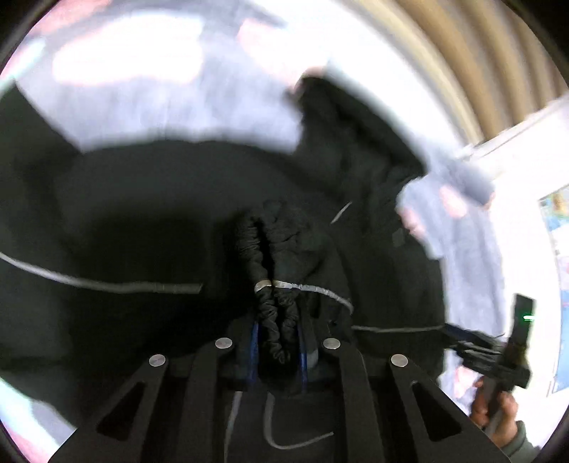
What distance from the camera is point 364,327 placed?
8.21 inches

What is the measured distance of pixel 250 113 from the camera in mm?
220

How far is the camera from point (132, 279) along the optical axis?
0.109 m

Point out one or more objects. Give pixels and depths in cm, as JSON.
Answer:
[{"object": "elastic gathered cuff", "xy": [274, 249], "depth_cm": 12.5}]

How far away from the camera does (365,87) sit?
422mm

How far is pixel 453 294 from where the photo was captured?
0.440 m

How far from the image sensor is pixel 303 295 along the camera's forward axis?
4.68 inches

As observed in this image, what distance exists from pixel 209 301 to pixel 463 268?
711mm

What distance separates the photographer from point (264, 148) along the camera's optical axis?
0.204 metres

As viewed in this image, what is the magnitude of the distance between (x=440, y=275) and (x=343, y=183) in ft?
1.107

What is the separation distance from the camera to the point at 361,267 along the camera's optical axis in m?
0.233

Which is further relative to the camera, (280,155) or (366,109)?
(366,109)

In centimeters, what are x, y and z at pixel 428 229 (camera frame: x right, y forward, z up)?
(35.0, 43.0, 2.2)

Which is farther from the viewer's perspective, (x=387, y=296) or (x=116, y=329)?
(x=387, y=296)

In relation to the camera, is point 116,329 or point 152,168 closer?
point 116,329

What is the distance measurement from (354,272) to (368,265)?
3.0cm

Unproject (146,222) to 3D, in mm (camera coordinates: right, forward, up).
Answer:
(-89, 124, 11)
